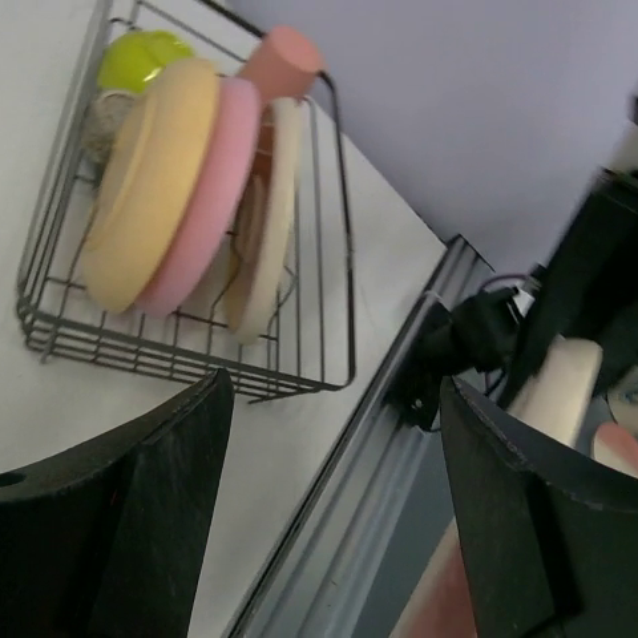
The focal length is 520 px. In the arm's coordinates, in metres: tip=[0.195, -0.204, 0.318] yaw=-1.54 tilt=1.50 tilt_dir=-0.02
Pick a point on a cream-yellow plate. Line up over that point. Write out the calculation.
Cream-yellow plate: pixel (164, 136)
Where the gripper would land: (76, 547)
Error right in the picture ≈ -0.053 m (measured in the arm's xy plane; from this camera angle, the point appears right of the landing spot)
Error up in the picture ≈ 0.199 m
Picture right, in the arm's axes = (cos(yaw), sin(yaw)) = (cos(-1.54), sin(-1.54)) = (0.031, -1.000)
Picture up, in the arm's axes = (-sin(yaw), cos(yaw)) = (1.000, 0.031)
Move = error right × picture right + error up × picture up = -0.053 × (0.031, -1.000) + 0.199 × (1.000, 0.031) = (0.197, 0.059) m
Target = tip + move = (0.195, -0.204) + (0.197, 0.059) = (0.392, -0.145) m
Length of the move = √(0.197² + 0.059²) = 0.206 m
Lined up to begin with (within 0.02 m)? 0.206 ≥ 0.02, so no
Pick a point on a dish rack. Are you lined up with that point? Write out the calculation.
Dish rack: pixel (302, 355)
Where the gripper would land: (76, 547)
Error right in the picture ≈ 0.165 m
Error up in the picture ≈ 0.215 m
Picture right, in the arm's axes = (cos(yaw), sin(yaw)) = (cos(-1.54), sin(-1.54)) = (0.031, -1.000)
Picture up, in the arm's axes = (-sin(yaw), cos(yaw)) = (1.000, 0.031)
Move = error right × picture right + error up × picture up = 0.165 × (0.031, -1.000) + 0.215 × (1.000, 0.031) = (0.220, -0.158) m
Target = tip + move = (0.195, -0.204) + (0.220, -0.158) = (0.415, -0.362) m
Length of the move = √(0.220² + (-0.158)²) = 0.271 m
Lined up (within 0.02 m)? 0.271 ≥ 0.02, so no
